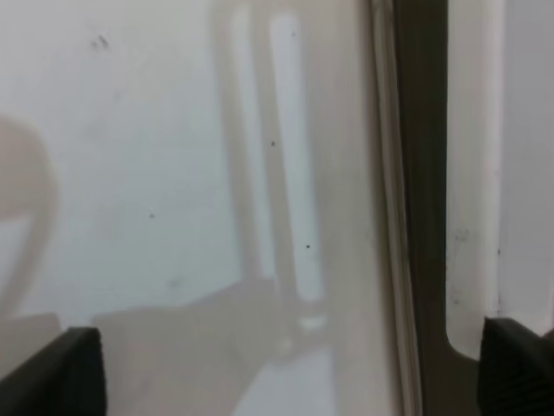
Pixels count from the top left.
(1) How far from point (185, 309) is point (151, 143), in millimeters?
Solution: 47 millimeters.
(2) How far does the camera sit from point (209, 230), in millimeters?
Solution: 160 millimeters.
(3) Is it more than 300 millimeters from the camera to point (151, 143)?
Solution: No.
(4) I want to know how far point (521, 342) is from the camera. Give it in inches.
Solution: 4.1 inches.
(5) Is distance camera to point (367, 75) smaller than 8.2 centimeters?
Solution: No.
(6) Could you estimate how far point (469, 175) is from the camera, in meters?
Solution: 0.129 meters.
